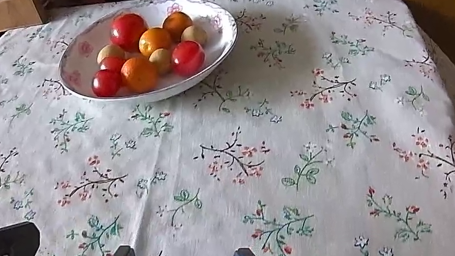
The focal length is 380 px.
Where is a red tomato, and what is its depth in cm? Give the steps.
Location: (189, 54)
Edge pixels: (172, 58), (204, 58)
Apparent size = 204 − 172 = 32 px
True size ≈ 3.0 cm
Distance from the camera = focal length × true size / apparent size = 380 × 3.0 / 32 = 35.6 cm
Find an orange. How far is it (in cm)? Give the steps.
Location: (138, 73)
Edge pixels: (123, 80), (156, 68)
Apparent size = √((156 − 123)² + (80 − 68)²) = 35 px
True size ≈ 3.2 cm
Distance from the camera = focal length × true size / apparent size = 380 × 3.2 / 35 = 34.7 cm
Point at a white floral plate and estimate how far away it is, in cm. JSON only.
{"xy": [79, 61], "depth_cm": 38.8}
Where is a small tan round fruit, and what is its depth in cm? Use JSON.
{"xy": [160, 59], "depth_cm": 35.2}
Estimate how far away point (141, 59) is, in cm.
33.8
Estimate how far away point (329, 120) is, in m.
0.293
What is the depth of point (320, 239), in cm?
23.1
